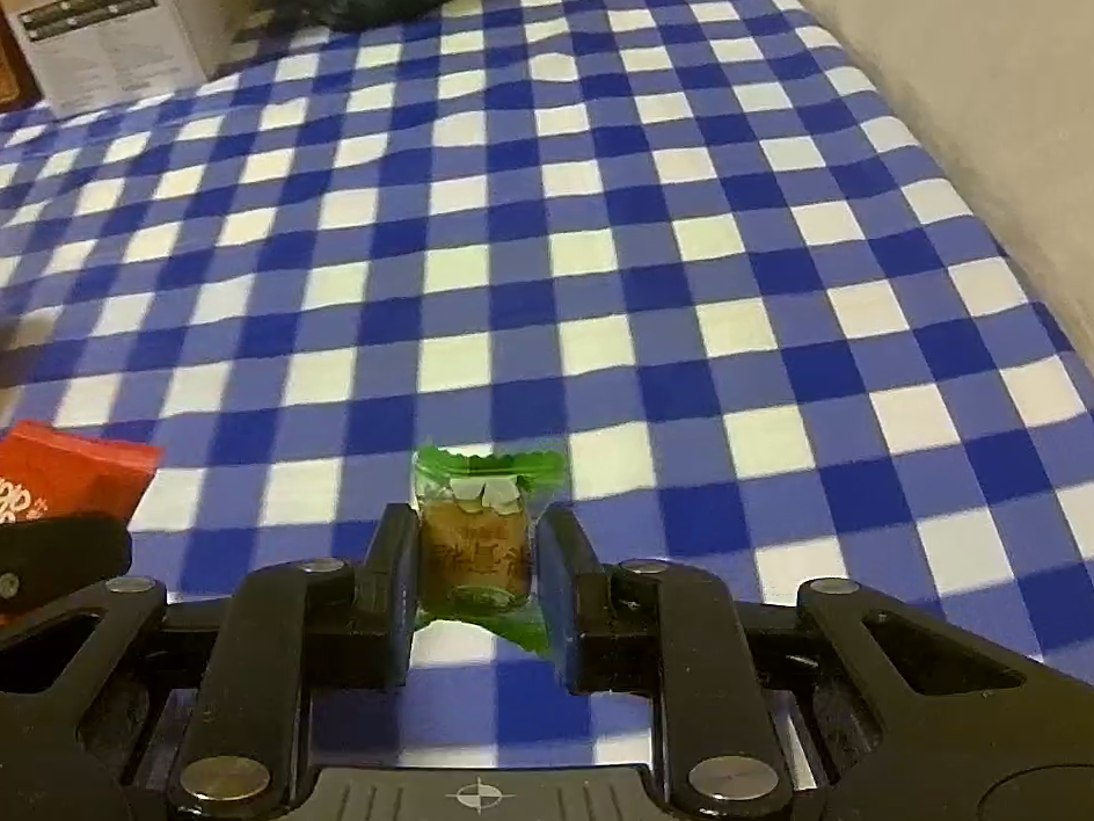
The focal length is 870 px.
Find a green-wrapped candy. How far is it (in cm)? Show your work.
Position in the image: (480, 527)
Edges: (486, 629), (489, 448)
Apparent size = sqrt((489 - 486)**2 + (629 - 448)**2) = 181 px
Actual size ~ 3.2 cm
Depth = focal length * actual size / apparent size = 870 * 3.2 / 181 = 15.4 cm
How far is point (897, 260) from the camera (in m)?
0.333
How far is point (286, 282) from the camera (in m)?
0.391
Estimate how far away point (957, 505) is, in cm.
25.0
